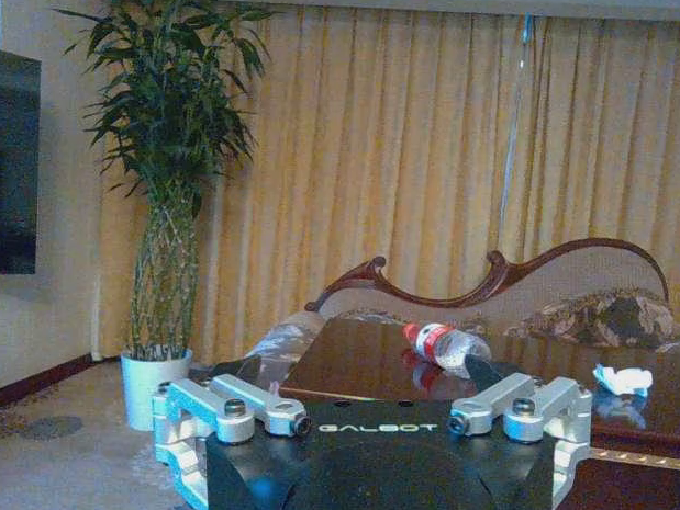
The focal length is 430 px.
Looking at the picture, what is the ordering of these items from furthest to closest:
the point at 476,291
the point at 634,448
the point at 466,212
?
the point at 466,212 > the point at 476,291 > the point at 634,448

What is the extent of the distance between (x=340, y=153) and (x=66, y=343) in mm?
1983

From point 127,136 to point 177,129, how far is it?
236mm

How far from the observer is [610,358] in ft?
2.571

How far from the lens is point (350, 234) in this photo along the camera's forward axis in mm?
2623

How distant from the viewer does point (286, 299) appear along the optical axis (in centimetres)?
268.5

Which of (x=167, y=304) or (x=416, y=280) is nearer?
(x=167, y=304)

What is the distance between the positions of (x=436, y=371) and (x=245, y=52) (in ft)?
6.823

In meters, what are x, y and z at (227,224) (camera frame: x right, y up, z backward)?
(-0.691, 0.189, -2.678)

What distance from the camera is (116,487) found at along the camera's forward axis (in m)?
1.560

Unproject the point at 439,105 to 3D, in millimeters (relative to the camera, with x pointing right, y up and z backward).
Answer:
(588, 877, -2544)

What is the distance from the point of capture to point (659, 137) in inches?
96.88

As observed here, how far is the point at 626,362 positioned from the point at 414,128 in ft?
6.652

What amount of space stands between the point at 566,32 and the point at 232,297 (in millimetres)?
2525

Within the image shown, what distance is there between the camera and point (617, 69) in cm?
247.1

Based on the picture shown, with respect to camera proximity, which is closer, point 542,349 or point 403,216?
point 542,349

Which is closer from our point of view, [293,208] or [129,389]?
[129,389]

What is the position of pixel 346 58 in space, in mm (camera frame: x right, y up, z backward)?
(40, 1170, -2583)

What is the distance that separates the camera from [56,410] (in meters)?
2.098

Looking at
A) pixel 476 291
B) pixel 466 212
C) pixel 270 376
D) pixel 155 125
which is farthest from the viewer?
pixel 466 212

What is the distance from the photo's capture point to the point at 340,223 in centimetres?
262.7

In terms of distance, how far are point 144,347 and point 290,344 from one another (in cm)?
101.0

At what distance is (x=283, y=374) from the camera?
4.009ft
